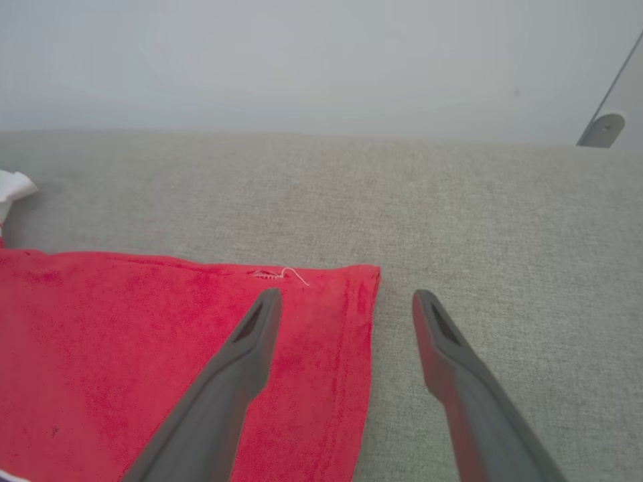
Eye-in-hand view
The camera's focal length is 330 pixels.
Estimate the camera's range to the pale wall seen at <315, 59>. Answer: 40.1 centimeters
